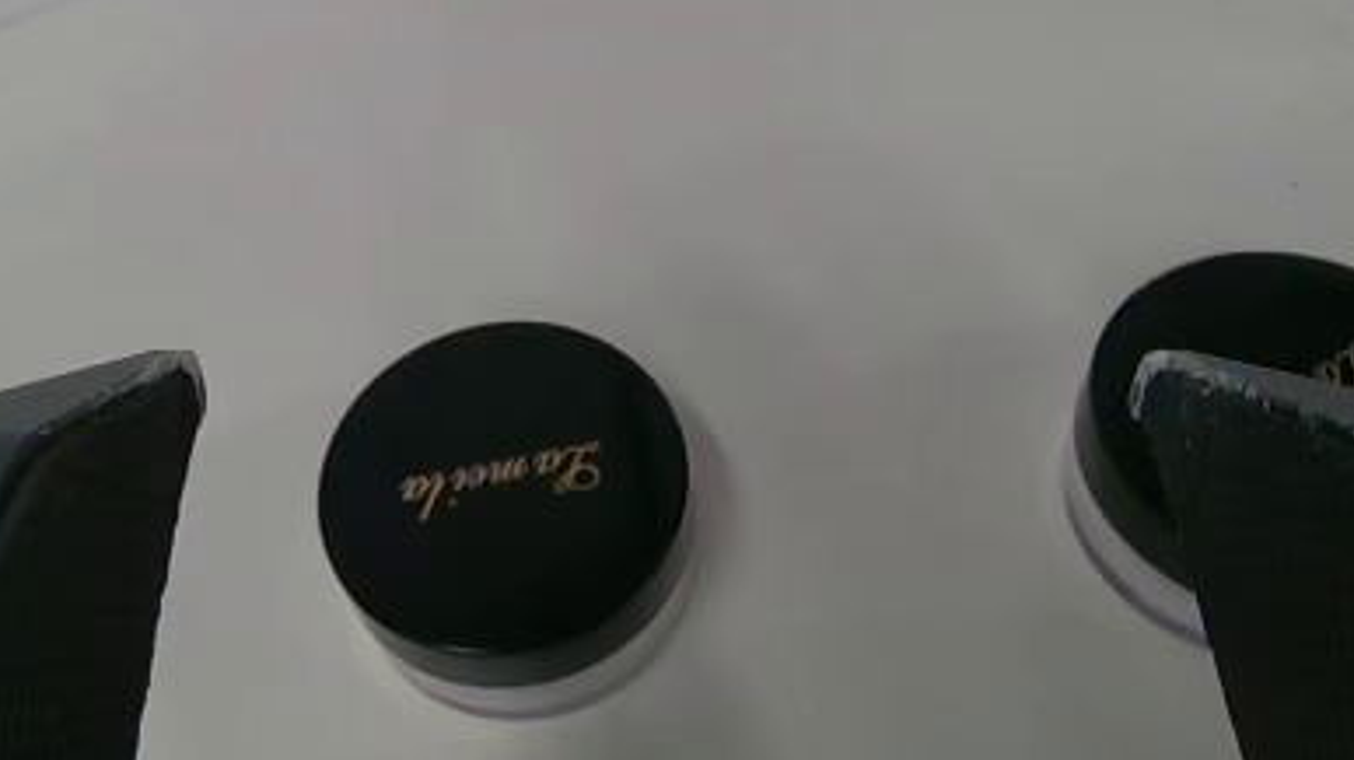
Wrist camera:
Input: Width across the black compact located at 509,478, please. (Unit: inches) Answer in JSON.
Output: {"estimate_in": 2.0}
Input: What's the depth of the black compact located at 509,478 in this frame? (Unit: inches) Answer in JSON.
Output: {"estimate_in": 7.4}
